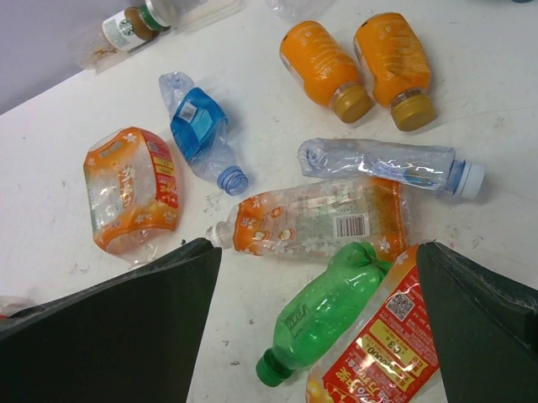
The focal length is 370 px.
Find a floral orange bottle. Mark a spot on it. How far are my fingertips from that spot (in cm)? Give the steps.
Where the fingertips would meet: at (316, 245), depth ≈ 14.9 cm
Floral orange bottle: at (322, 67), depth ≈ 38.4 cm
Forward = object depth - fingertip depth = 38.4 - 14.9 = 23.5 cm
Right of the fingertips ≈ 0.2 cm
Down from the fingertips ≈ -15.9 cm
Distance = sqrt(forward^2 + right^2 + down^2) = sqrt(23.5^2 + 0.2^2 + (-15.9)^2) = 28.4 cm
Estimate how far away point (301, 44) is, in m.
0.394
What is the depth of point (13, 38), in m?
0.588
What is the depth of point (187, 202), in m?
0.470
